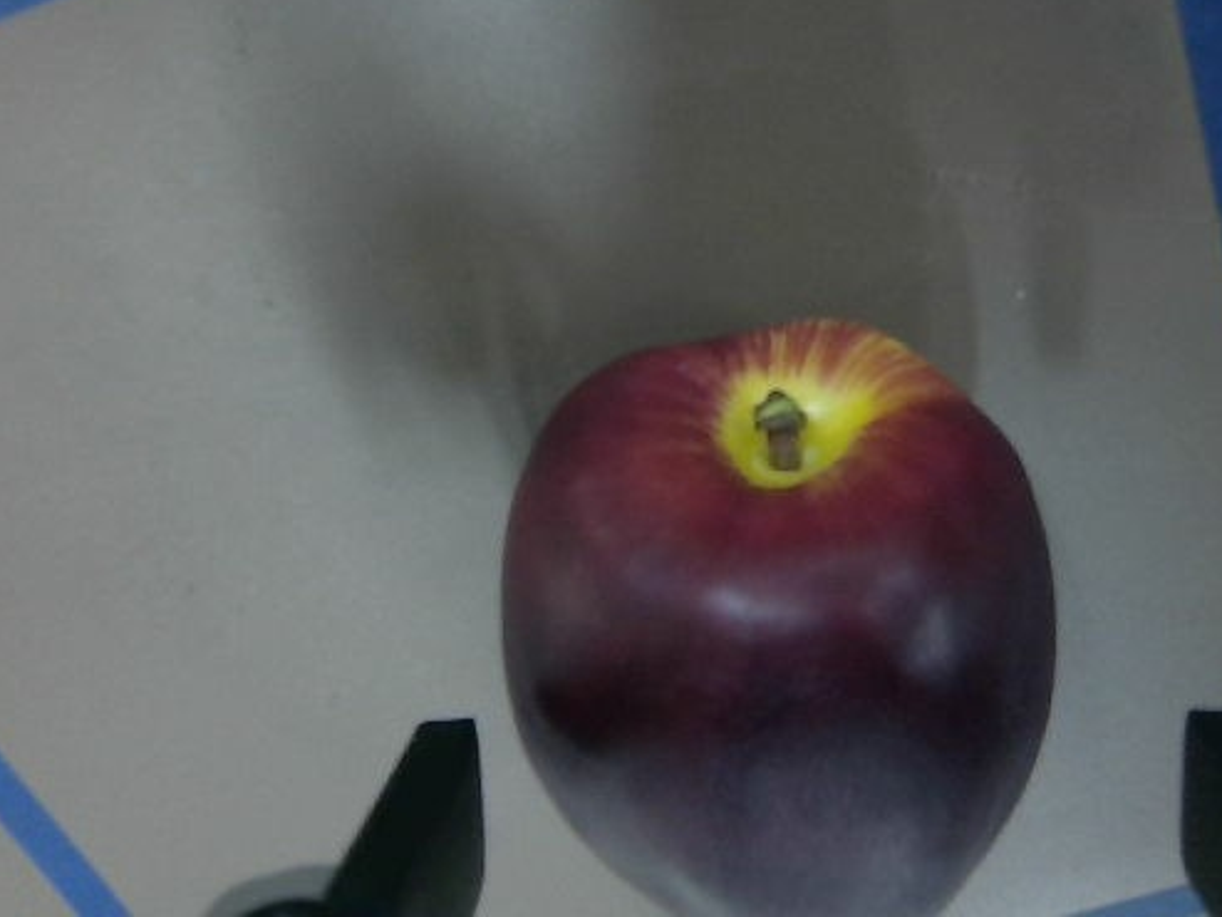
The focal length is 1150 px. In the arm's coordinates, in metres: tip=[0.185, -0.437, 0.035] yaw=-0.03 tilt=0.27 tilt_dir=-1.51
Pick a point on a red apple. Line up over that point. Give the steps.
Red apple: at (782, 588)
Spot straight below the gripper: (824, 738)
Offset right in the image ≈ -0.006 m
Offset up in the image ≈ 0.038 m
Image right, in the arm's axes = (cos(yaw), sin(yaw)) = (cos(-0.03), sin(-0.03)) = (1.000, -0.030)
Image up, in the arm's axes = (-sin(yaw), cos(yaw)) = (0.030, 1.000)
Move = offset right · image right + offset up · image up = -0.006 · (1.000, -0.030) + 0.038 · (0.030, 1.000) = (-0.005, 0.038) m
Target = tip + move = (0.185, -0.437) + (-0.005, 0.038) = (0.180, -0.399) m
Length of the move = √((-0.005)² + 0.038²) = 0.038 m
Lined up before the move (within 0.02 m)? 0.038 ≥ 0.02, so no
